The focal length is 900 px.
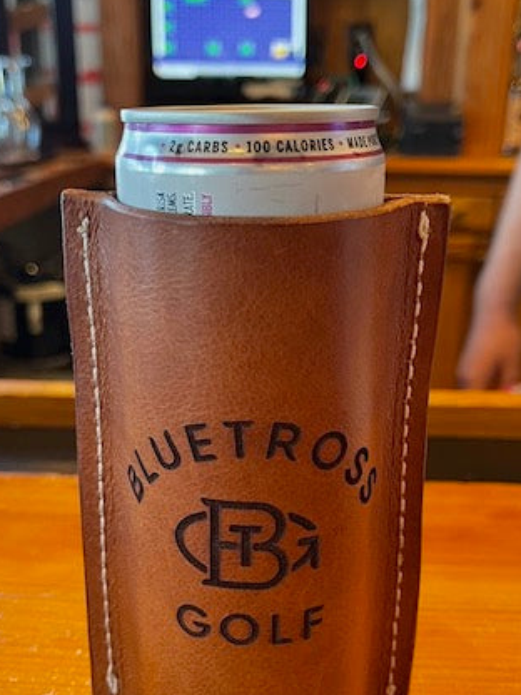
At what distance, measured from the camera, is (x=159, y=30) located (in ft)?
8.14

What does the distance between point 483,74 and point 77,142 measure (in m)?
1.03

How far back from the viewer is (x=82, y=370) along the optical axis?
0.37 metres

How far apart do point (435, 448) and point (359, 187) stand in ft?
1.22

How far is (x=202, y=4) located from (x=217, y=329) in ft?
7.64

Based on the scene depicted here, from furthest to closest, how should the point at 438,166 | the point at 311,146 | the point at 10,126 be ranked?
1. the point at 438,166
2. the point at 10,126
3. the point at 311,146

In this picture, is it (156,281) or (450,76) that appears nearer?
(156,281)

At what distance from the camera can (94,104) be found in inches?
100

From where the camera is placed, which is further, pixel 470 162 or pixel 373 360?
pixel 470 162

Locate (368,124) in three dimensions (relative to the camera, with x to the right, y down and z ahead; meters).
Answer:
(0.04, -0.08, 0.33)

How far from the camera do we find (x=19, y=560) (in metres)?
0.53

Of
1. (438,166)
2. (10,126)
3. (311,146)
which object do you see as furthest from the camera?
(438,166)

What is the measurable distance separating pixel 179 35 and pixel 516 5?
34.5 inches

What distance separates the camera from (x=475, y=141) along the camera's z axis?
2.39 metres

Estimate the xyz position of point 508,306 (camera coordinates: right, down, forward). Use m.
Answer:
(0.35, -0.06, 1.28)

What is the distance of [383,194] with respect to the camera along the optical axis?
1.13 feet

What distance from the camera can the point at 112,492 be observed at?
14.9 inches

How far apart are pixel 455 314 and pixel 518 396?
1.66 meters

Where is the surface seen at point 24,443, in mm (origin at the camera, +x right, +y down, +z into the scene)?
(-178, 72, 673)

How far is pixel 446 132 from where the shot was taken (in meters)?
2.28

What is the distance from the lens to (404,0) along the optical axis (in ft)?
8.80

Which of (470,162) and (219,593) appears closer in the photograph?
(219,593)

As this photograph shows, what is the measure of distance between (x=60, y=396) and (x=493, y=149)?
1956 millimetres
